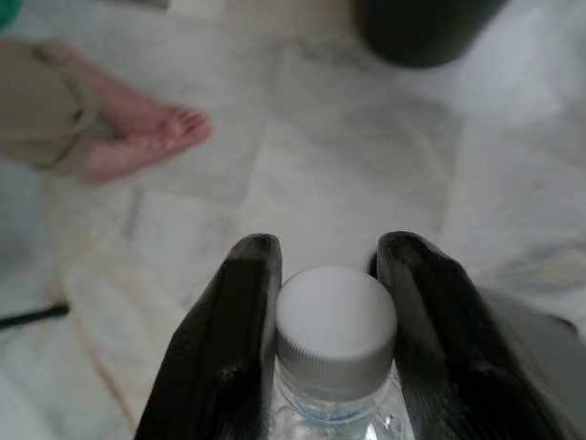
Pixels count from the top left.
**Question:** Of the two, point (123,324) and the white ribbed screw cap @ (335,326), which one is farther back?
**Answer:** point (123,324)

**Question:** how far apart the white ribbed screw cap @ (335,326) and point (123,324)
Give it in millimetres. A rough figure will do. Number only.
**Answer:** 693

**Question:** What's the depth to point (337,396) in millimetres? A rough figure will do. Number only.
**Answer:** 79

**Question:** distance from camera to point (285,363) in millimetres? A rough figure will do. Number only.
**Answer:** 82

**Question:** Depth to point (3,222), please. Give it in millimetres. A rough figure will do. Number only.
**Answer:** 812

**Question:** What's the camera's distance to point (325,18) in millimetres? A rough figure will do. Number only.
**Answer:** 754

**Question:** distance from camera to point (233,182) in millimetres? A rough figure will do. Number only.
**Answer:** 676

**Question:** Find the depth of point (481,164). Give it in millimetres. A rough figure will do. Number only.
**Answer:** 615

